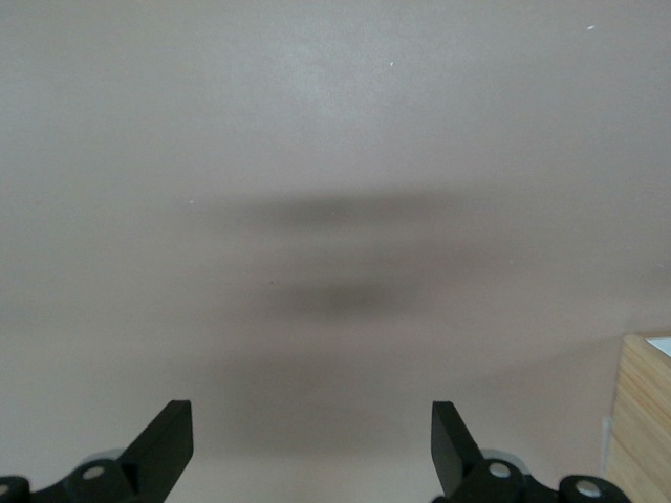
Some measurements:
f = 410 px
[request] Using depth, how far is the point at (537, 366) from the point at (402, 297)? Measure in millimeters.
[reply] 168 millimeters.
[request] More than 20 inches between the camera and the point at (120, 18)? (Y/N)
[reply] N.
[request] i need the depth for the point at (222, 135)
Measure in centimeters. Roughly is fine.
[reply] 37 centimeters.
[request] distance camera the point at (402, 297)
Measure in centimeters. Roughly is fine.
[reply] 41 centimeters.
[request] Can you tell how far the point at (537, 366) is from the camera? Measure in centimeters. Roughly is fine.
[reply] 43 centimeters.
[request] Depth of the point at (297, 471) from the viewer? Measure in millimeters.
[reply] 477 millimeters.
